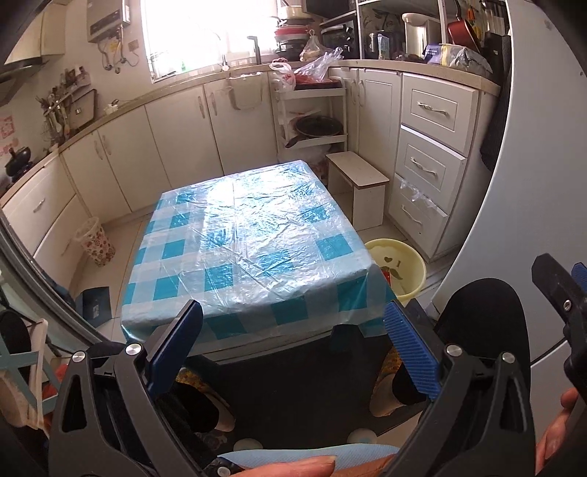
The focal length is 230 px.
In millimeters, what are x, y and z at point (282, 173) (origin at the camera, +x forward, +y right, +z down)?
(672, -29, -199)

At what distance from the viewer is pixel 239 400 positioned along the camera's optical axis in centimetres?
55.6

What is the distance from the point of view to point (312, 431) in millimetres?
473

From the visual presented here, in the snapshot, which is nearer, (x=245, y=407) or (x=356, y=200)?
(x=245, y=407)

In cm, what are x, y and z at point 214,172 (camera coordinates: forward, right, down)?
(134.7, -50.1, -42.3)

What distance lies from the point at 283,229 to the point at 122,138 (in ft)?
4.201

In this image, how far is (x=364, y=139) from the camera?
1049 millimetres

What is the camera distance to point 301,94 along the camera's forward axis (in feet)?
3.145

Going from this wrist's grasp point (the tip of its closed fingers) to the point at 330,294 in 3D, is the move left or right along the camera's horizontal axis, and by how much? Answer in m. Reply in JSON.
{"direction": "right", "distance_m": 0.062}

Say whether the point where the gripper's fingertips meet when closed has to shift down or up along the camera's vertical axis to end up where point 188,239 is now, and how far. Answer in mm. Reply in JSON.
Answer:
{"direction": "up", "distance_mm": 32}

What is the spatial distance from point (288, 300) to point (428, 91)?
2.501ft

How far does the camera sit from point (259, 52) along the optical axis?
1.245 m

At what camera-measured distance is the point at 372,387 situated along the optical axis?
1.798 feet

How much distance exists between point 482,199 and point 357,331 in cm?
71.9

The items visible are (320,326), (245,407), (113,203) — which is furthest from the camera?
(113,203)

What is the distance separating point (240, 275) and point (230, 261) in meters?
0.048

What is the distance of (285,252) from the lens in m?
0.427

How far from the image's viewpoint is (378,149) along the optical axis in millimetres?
962

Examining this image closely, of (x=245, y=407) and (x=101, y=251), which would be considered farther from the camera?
(x=101, y=251)

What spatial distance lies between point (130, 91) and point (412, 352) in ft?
6.845

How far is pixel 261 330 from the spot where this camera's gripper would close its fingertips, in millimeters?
268

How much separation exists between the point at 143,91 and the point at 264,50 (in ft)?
3.315

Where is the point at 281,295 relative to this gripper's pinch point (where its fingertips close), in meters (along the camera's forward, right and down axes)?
(0.224, -0.016, 0.056)

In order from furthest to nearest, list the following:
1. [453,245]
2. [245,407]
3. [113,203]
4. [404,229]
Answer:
[113,203]
[404,229]
[453,245]
[245,407]

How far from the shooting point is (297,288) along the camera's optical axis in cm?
35.8

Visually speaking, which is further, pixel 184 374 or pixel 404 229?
pixel 404 229

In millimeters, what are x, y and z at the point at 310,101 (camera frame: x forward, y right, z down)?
(1194, 109, -834)
